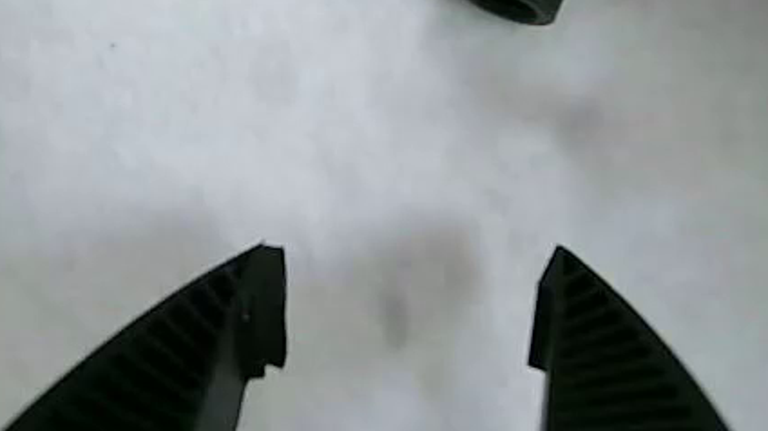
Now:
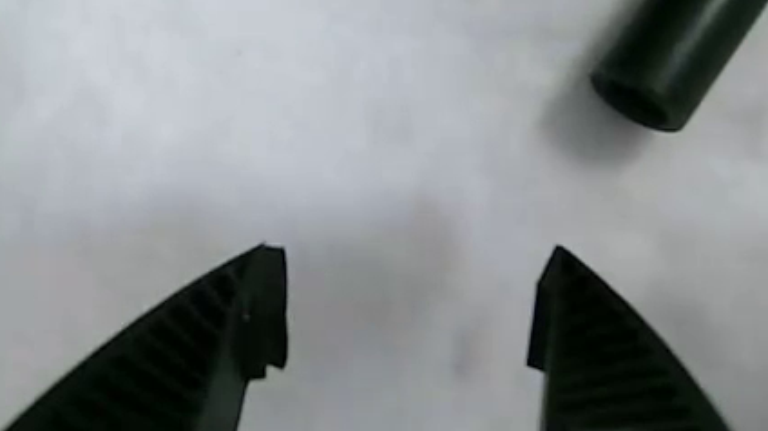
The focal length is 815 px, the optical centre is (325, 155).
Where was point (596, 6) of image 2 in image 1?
out of view
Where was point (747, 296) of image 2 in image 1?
[659, 176]
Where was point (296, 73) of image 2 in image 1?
[174, 45]
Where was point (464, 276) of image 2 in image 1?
[376, 214]
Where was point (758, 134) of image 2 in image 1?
[646, 10]
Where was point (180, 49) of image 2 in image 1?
[57, 45]
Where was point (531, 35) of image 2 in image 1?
out of view
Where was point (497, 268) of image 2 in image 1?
[407, 200]
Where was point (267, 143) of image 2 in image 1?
[159, 122]
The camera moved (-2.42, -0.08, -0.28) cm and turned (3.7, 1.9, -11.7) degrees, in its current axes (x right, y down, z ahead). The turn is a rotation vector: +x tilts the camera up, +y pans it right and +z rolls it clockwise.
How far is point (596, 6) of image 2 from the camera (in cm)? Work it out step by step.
Match in image 1: out of view, so can't triangulate
Depth by eye: about 15.6 cm
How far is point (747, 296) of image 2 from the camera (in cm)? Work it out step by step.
Match in image 1: (659, 176)
Lens distortion: small
With the camera's turn undone = (659, 176) rotated by (-3.7, -1.9, 11.7) degrees = (614, 292)
Shift in x = 614 - 747 = -133 px
Pixels from centre = 614 - 325 = 289 px
Depth = (focal length * move right - pixels from centre * move ahead) / shift = (815 * (-2.42) - 289 * (-0.28)) / (-133) = (-1972.3 - (-80.92)) / (-133) = -1891.38 / (-133) = 14.2 cm
